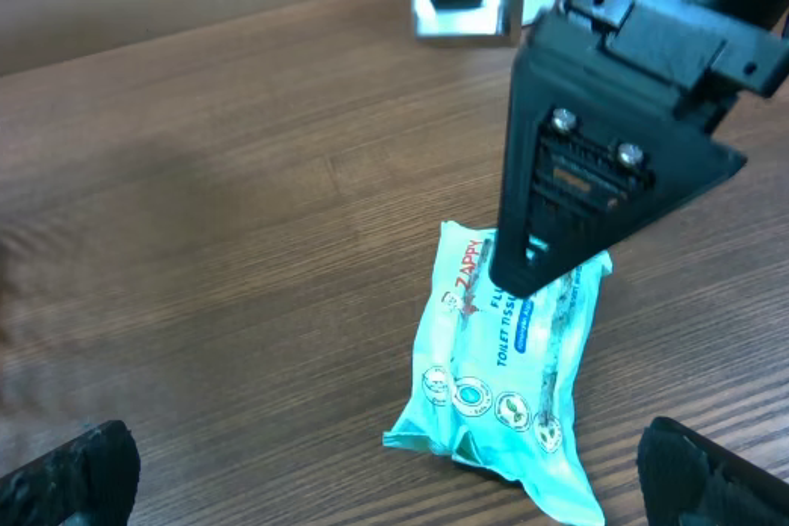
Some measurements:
Advance the TCP 20 cm along its approach direction: would it remain short of the light blue wipes packet? Answer yes or no.
Answer: no
L/R offset to the light blue wipes packet from the tips?
Answer: right 4.1 cm
